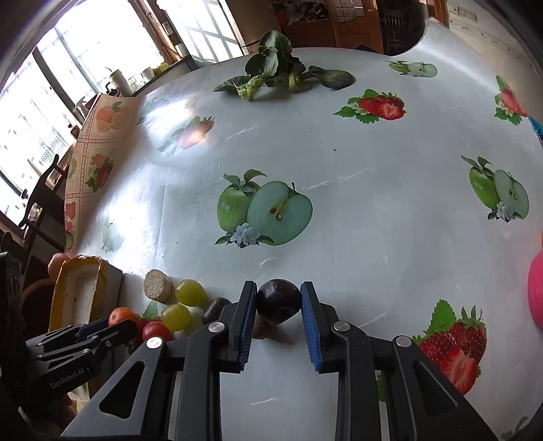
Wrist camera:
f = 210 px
Checking: how far is the spot at (317, 353) from my camera right now?
(A) 6.8cm
(B) 10.2cm
(C) 4.5cm
(A)
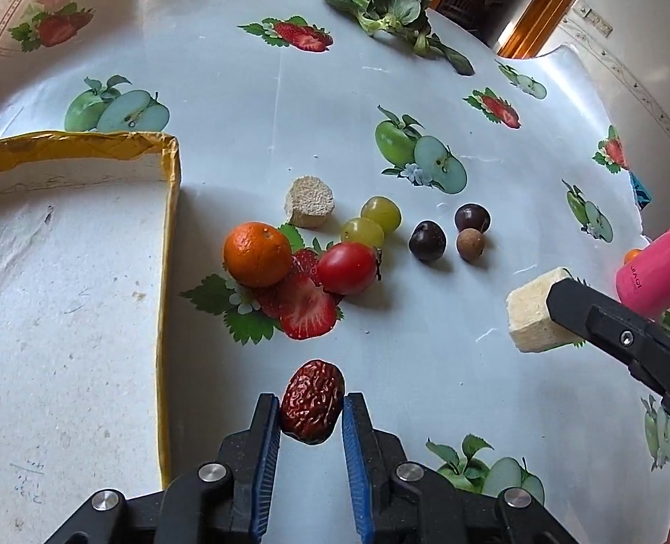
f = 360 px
Checking: how far is the spot at (498, 528) from my camera right now?
(A) 5.6cm
(B) 9.3cm
(A)
